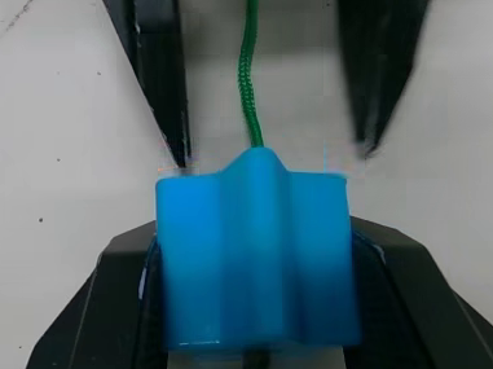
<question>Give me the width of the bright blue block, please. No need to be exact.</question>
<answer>Approximately 3 centimeters.</answer>
